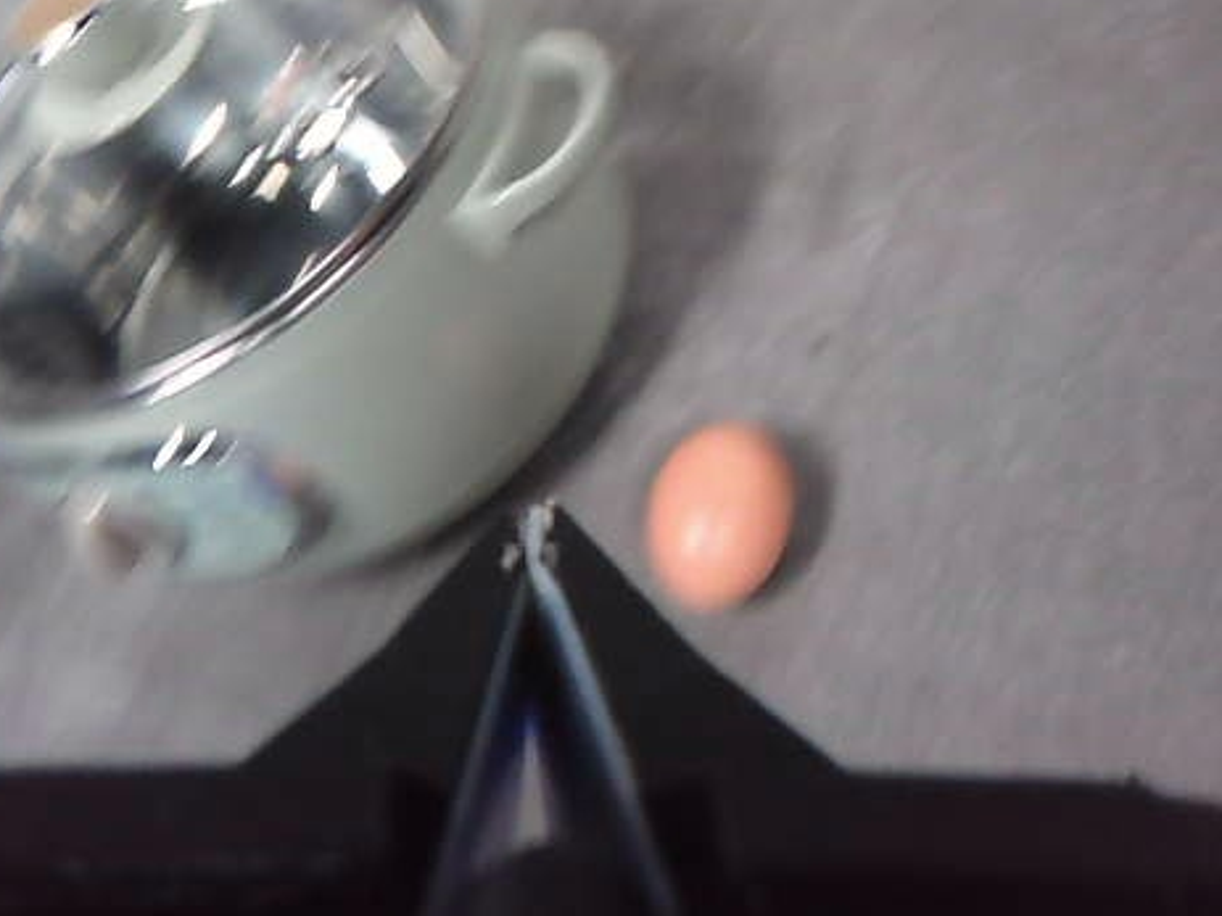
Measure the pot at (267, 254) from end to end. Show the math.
True size ~ 21.3 cm
Edges: (48, 494), (507, 9)
Size in pixels = sqrt((507 - 48)**2 + (494 - 9)**2) = 668 px
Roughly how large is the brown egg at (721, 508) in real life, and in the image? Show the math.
True size ~ 5.5 cm
Edges: (721, 426), (721, 608)
Size in pixels = 608 - 426 = 182 px
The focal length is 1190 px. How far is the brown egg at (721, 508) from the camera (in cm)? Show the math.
Depth = focal length * true size / size in pixels = 1190 * 5.5 / 182 = 36.0 cm
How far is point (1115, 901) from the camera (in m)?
0.053
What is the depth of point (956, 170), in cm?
43.1
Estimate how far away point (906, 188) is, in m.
0.436
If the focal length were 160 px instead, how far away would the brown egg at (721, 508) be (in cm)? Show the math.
Depth = focal length * true size / size in pixels = 160 * 5.5 / 182 = 4.8 cm
